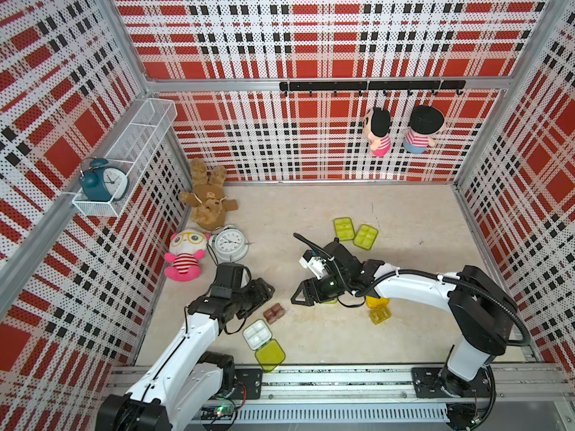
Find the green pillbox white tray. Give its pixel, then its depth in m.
(364, 238), 1.033 m
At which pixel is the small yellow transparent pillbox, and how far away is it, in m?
(377, 316), 0.851 m
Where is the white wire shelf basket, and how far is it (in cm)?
(129, 153), 78.9 cm
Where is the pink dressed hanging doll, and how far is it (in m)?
(377, 123), 0.990 m
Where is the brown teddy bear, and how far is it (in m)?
(208, 199), 1.043 m
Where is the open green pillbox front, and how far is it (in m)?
(269, 356), 0.804 m
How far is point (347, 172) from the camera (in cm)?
128.5
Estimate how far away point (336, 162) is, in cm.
123.8
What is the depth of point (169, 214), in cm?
109.5
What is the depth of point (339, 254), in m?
0.67
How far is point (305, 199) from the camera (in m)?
1.19
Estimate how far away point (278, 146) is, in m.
1.15
